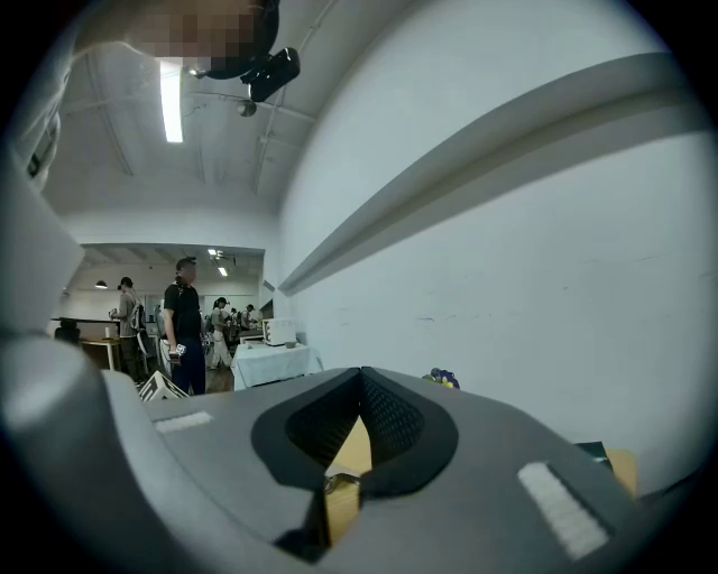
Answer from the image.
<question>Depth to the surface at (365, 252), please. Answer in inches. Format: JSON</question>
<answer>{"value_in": 35}</answer>
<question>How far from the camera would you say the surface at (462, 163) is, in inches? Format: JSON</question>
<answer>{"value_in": 17}</answer>
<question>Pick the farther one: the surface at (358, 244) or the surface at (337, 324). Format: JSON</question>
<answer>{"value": "surface at (337, 324)"}</answer>
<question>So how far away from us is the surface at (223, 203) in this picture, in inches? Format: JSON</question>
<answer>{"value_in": 80}</answer>
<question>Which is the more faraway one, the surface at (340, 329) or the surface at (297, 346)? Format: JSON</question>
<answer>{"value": "surface at (297, 346)"}</answer>
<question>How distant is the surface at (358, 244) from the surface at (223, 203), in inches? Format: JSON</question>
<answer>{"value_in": 101}</answer>
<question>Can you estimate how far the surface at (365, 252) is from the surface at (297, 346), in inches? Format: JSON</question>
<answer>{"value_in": 43}</answer>
